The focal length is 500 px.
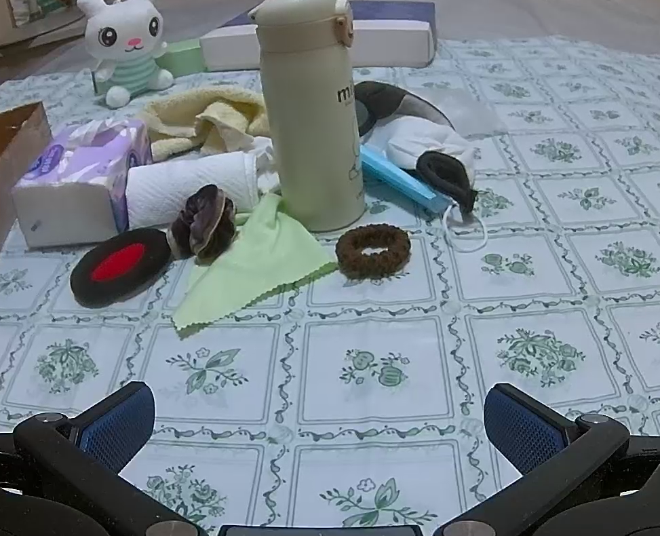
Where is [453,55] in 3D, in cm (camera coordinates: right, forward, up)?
(18.9, 70.9, 32.1)

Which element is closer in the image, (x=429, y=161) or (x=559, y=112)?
(x=429, y=161)

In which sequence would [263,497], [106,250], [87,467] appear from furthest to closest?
[106,250] → [263,497] → [87,467]

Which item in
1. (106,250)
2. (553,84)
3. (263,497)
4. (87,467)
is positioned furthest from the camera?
(553,84)

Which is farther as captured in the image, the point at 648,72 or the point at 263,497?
the point at 648,72

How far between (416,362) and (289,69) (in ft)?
0.673

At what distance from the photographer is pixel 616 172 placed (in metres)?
0.431

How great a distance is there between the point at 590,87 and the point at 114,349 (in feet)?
2.084

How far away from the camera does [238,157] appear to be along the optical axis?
408mm

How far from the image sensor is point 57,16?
5.353ft

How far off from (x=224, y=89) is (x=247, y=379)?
1.061 feet

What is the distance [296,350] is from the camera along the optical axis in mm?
299

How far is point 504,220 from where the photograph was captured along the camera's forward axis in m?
0.386

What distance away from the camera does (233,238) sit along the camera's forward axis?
38.0cm

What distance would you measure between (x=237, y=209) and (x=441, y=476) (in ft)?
0.875

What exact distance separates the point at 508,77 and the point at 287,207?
0.419m

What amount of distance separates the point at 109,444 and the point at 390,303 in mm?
239

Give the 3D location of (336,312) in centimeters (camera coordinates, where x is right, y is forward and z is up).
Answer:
(0.4, 31.9, -2.8)

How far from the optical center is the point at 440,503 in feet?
0.711

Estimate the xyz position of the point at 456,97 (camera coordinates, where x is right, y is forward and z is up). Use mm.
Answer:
(150, 563, 200)

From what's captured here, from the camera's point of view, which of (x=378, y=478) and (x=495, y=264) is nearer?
(x=378, y=478)

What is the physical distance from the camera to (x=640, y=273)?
32.3 centimetres

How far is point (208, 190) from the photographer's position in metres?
0.361
